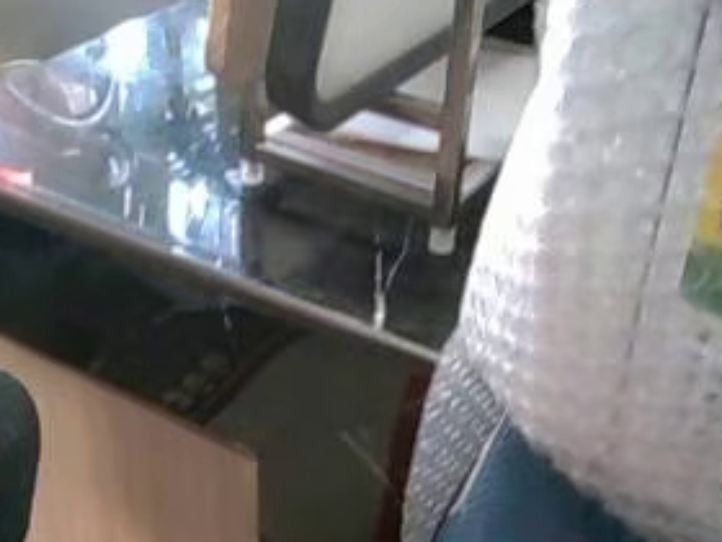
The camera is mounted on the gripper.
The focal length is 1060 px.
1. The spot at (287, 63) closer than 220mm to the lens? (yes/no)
No.
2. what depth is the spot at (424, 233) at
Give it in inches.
The camera is 19.5in from the spot at (424, 233).
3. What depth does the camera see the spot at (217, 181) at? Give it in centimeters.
It's roughly 54.0cm from the lens.
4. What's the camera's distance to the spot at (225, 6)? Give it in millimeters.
The camera is 431mm from the spot at (225, 6).
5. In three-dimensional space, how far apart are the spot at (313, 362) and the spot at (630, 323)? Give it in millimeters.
Somewhere around 256mm.
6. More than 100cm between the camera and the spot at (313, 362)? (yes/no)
No.
